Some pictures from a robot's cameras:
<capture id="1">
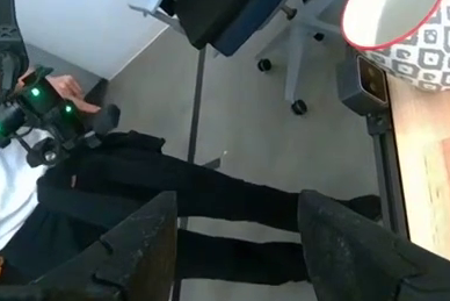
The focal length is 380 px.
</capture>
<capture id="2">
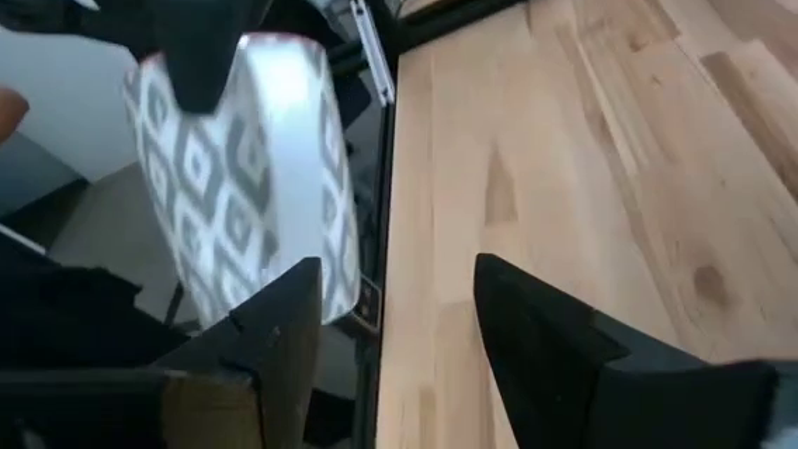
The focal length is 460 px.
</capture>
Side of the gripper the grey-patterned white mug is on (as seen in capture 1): right
